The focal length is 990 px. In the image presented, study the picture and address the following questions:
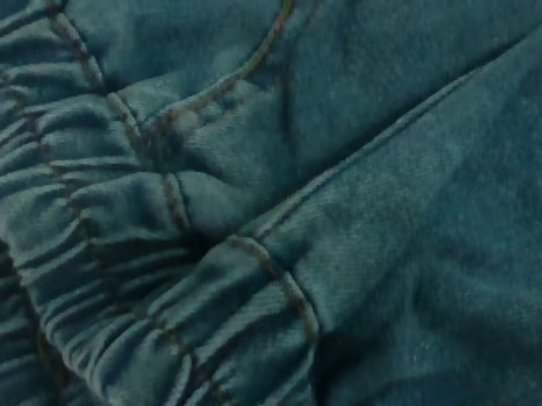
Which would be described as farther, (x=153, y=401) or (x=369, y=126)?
(x=369, y=126)

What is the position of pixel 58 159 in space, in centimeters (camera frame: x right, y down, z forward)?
(-5.0, -1.0, 23.3)

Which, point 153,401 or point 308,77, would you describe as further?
point 308,77

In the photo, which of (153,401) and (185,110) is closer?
(153,401)

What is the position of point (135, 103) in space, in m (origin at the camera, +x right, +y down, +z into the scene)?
(-0.034, -0.025, 0.247)

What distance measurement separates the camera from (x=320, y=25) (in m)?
0.27

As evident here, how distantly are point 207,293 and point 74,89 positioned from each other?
6.5 centimetres

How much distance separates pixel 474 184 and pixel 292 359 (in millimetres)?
69

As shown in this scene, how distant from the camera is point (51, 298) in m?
0.22

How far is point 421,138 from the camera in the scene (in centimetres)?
25.1

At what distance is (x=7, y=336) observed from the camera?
0.23m

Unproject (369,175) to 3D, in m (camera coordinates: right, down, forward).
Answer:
(0.024, -0.006, 0.242)

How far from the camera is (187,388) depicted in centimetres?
20.9

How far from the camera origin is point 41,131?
0.775 ft

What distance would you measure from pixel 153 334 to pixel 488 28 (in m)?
0.13

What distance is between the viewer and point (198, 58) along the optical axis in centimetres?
26.0

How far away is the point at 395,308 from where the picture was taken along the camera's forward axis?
0.780 feet

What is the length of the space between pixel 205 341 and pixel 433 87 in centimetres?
9.7

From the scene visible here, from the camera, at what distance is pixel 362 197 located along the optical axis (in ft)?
0.78

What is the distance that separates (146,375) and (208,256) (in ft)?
0.11
